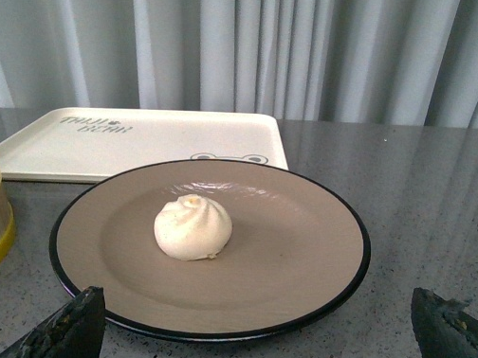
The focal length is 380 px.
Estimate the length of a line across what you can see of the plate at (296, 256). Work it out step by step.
Real size ≈ 20.5 cm
Edge pixels: (50, 250), (369, 250)
Size in the image = 369 - 50 = 319 px
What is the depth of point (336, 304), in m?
0.204
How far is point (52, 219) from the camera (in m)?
0.366
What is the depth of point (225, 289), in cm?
26.3
